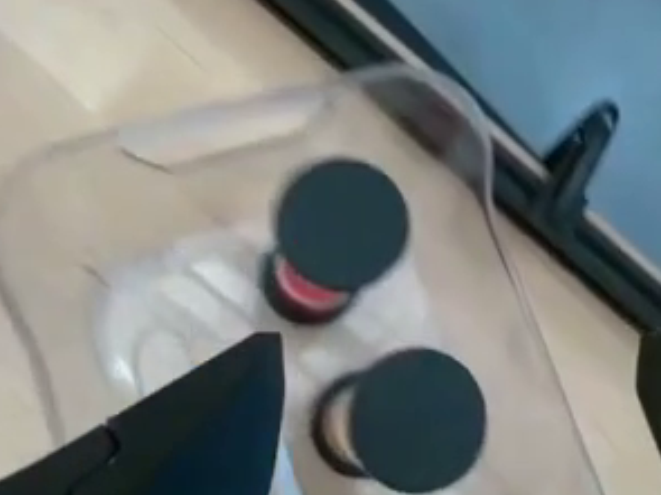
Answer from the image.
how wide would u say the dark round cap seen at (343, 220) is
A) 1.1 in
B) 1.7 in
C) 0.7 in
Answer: B) 1.7 in
